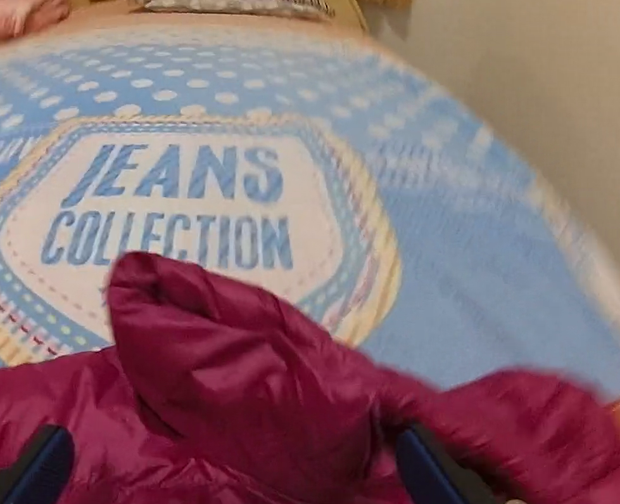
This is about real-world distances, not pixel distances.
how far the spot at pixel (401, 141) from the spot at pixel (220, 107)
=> About 214 millimetres apart.
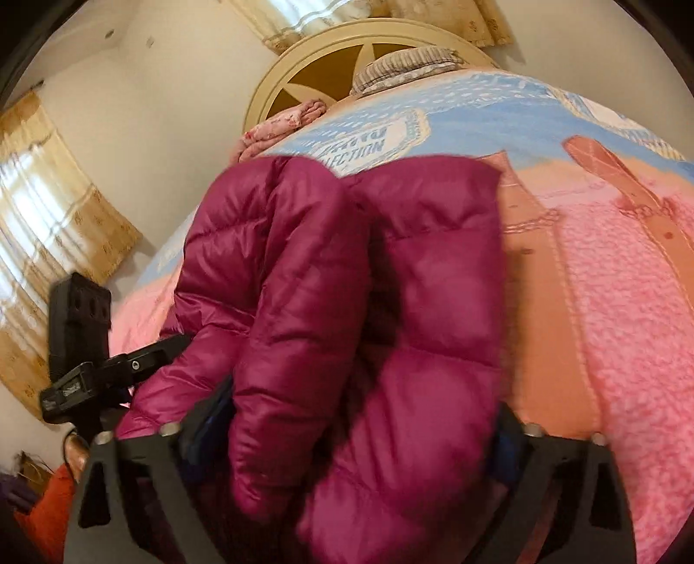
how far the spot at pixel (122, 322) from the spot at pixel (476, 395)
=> About 739 millimetres apart.
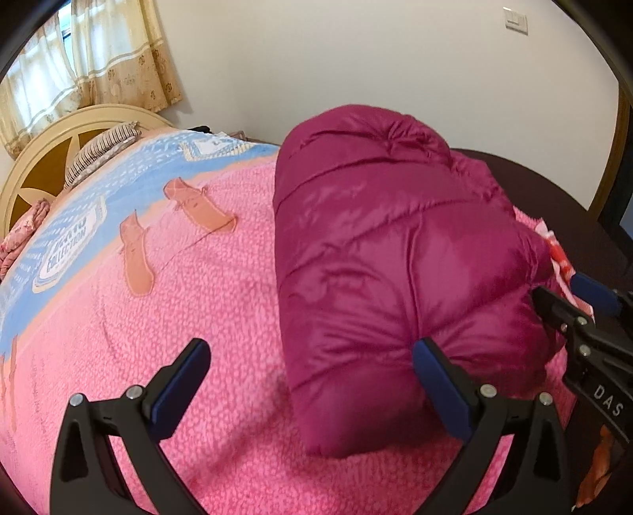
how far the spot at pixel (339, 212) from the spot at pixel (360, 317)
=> About 67 millimetres apart.
